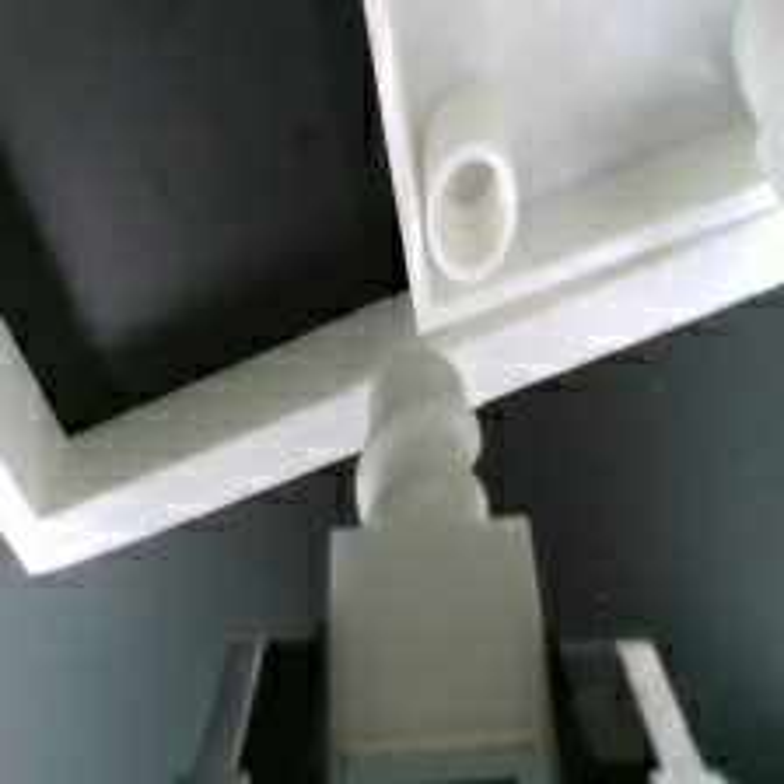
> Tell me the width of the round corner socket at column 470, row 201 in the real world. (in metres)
0.032 metres.
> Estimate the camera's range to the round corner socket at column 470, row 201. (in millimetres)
222 millimetres.
